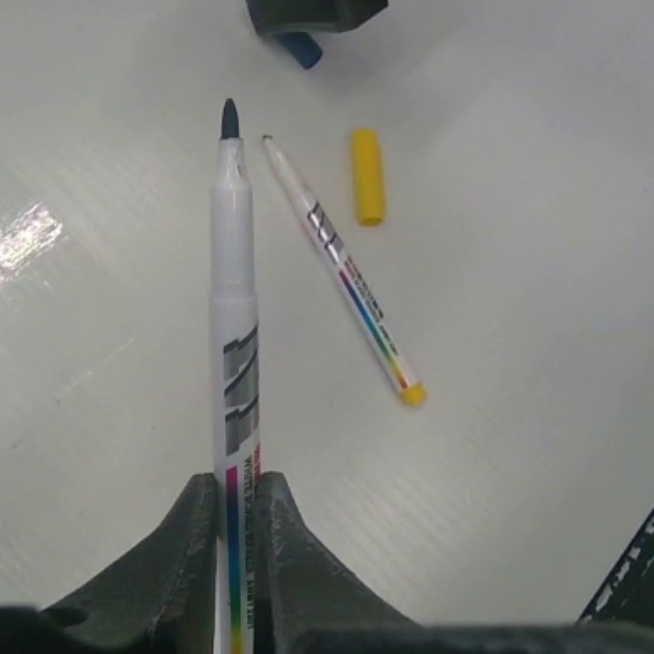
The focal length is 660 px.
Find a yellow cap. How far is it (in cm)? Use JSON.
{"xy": [363, 138], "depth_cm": 28.8}
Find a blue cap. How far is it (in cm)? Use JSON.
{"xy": [299, 44], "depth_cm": 28.9}
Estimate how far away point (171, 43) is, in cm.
28.0
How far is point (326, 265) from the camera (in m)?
0.28
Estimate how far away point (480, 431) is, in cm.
28.6
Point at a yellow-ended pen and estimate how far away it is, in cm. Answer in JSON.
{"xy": [322, 234], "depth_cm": 27.5}
